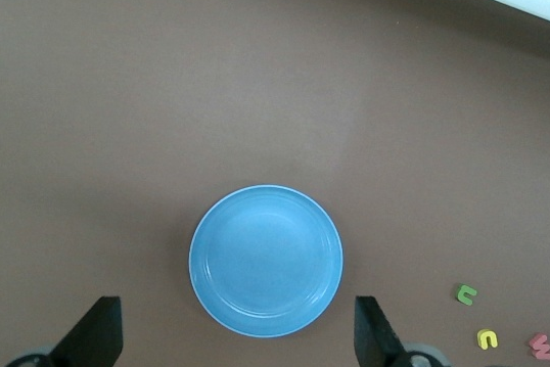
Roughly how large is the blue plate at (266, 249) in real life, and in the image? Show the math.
Actual span ≈ 19.6 cm
Opposite edges: (189, 261), (341, 261)
Span in pixels = 341 − 189 = 152 px
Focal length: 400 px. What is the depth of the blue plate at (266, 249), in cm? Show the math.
Depth = focal length × actual span / span in pixels = 400 × 19.6 / 152 = 51.6 cm
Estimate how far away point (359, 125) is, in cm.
53.9
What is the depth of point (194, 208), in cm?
52.5
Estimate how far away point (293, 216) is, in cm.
52.7
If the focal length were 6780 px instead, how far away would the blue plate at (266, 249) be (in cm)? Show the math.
Depth = focal length × actual span / span in pixels = 6780 × 19.6 / 152 = 874.3 cm
